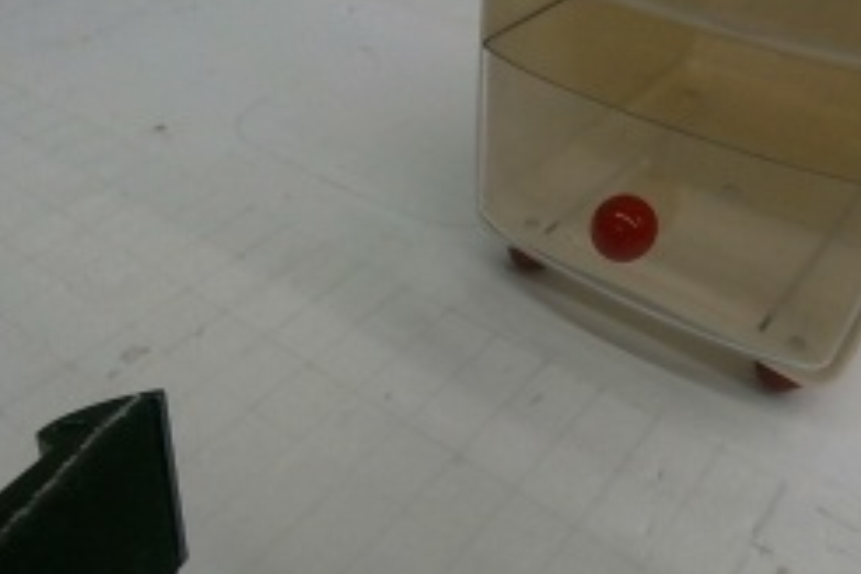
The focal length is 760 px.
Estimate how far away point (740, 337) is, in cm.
21.3
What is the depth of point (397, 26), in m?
0.415
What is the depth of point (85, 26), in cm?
41.3
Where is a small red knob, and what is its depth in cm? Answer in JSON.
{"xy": [621, 225], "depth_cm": 19.3}
